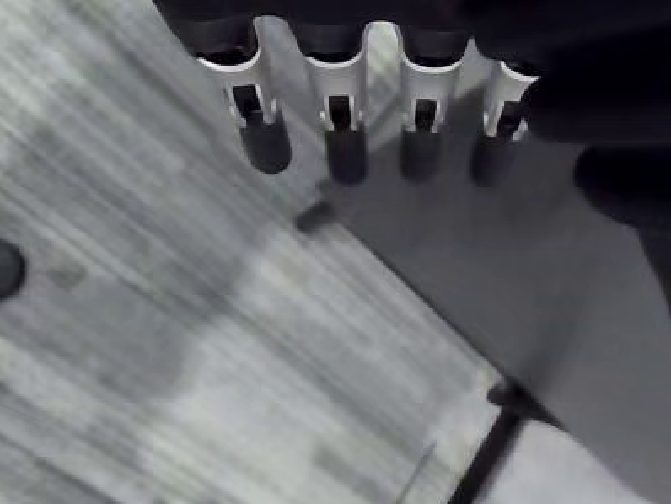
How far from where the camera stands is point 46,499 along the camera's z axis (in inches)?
21.39

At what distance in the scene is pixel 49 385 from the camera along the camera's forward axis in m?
0.55

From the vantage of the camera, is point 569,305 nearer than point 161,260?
Yes

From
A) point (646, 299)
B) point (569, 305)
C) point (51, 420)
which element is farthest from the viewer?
point (51, 420)

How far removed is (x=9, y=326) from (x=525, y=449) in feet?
2.09

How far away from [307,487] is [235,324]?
234 millimetres

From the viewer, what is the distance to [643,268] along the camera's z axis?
0.729 feet

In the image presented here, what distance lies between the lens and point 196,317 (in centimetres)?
60.2

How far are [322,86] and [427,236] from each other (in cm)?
24.7

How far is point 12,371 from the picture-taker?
0.54 meters

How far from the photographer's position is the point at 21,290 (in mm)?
542

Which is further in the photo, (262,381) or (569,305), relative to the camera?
(262,381)

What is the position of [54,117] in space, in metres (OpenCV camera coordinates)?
(-0.282, -0.136, 0.560)

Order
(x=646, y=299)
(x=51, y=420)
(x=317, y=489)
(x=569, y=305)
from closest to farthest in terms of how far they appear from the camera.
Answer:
(x=646, y=299) < (x=569, y=305) < (x=51, y=420) < (x=317, y=489)

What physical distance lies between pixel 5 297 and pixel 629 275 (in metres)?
0.56

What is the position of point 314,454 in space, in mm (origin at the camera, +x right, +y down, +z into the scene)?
(-25, 262, 650)

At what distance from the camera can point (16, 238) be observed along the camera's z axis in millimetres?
544

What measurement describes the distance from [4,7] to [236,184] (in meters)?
0.27

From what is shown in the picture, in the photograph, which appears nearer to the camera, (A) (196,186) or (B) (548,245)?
(B) (548,245)

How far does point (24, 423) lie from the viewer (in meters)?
0.54

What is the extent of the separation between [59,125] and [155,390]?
0.967ft

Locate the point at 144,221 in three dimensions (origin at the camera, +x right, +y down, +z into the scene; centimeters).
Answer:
(-20.7, -3.2, 58.7)

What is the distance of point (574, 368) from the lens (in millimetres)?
361
